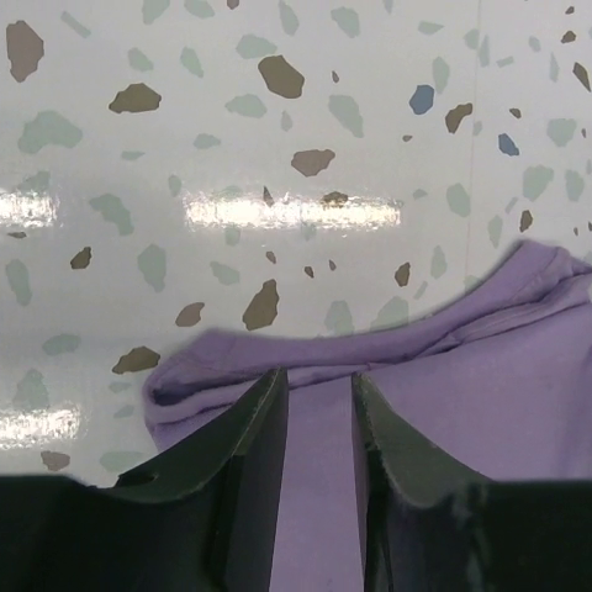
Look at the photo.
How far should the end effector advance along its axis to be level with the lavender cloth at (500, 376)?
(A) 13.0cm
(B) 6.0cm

(B) 6.0cm

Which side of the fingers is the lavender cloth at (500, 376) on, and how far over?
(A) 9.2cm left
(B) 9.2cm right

(B) 9.2cm right

